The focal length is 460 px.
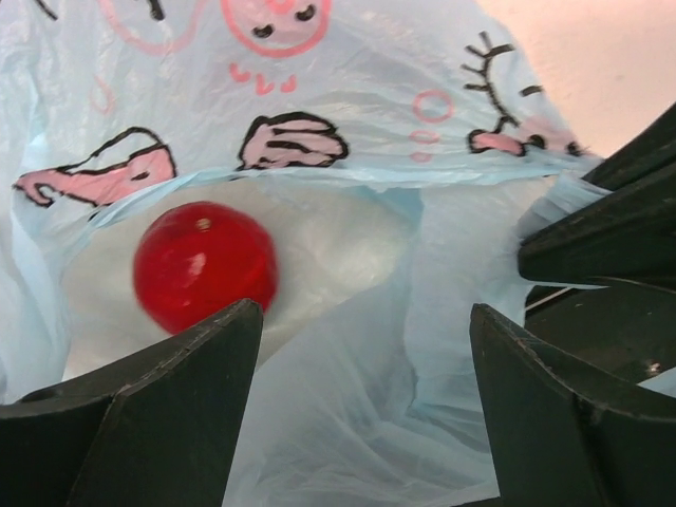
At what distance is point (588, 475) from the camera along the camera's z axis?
2.37 inches

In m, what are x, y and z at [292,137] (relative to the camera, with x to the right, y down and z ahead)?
(-0.016, -0.041, 0.165)

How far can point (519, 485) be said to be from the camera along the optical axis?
0.299ft

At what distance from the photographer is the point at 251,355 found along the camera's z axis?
142mm

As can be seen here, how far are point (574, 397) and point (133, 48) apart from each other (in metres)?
0.18

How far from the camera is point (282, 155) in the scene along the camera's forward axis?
0.552 feet

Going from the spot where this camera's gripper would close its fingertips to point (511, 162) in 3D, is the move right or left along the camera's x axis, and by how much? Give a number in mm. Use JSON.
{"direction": "right", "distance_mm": 49}

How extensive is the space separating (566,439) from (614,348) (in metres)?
0.29

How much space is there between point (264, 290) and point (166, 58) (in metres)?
0.12

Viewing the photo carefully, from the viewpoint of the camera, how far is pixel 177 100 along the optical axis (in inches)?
6.81

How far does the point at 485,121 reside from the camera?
0.15 meters

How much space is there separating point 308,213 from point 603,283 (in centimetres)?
19.6

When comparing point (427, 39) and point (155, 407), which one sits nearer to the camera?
point (155, 407)

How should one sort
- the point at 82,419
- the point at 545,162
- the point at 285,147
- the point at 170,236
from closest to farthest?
the point at 82,419 → the point at 545,162 → the point at 285,147 → the point at 170,236

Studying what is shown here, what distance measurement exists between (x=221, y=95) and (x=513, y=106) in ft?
0.33

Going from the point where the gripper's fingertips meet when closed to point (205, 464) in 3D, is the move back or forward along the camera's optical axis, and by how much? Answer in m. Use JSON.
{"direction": "back", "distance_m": 0.042}

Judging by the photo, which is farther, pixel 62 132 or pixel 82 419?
pixel 62 132

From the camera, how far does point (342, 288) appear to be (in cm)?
28.1

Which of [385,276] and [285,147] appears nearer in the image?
[285,147]

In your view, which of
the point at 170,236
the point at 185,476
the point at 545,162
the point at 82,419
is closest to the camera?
the point at 82,419

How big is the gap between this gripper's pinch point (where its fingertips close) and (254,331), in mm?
35

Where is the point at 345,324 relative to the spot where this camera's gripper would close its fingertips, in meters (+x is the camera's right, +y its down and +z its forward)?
(-0.003, 0.024, 0.128)

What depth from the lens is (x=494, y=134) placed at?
0.14m

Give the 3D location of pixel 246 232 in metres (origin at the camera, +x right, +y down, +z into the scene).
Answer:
(-0.047, -0.011, 0.242)

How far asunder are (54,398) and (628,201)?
0.11m

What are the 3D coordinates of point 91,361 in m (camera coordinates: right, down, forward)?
(-0.146, 0.065, 0.283)

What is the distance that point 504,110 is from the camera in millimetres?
143
